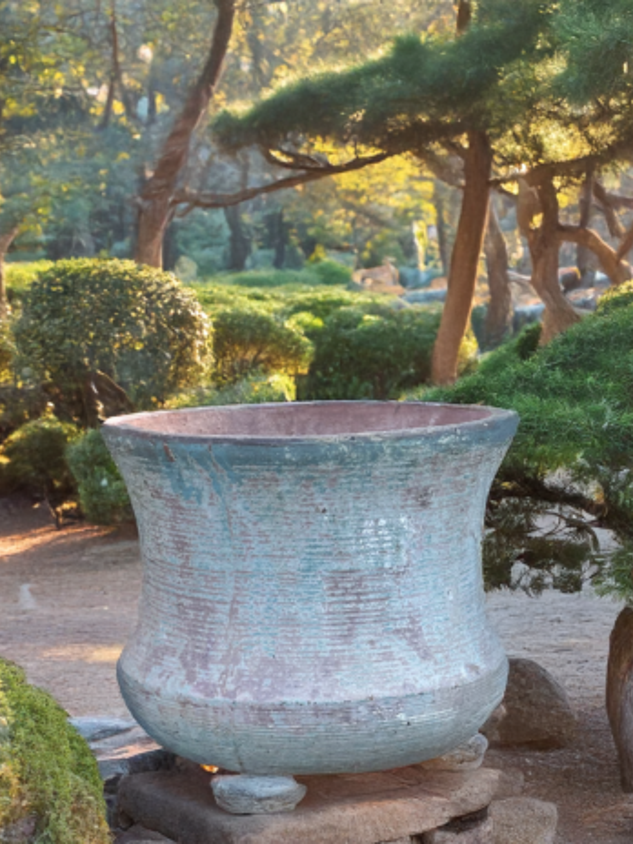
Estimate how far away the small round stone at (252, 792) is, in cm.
272.7
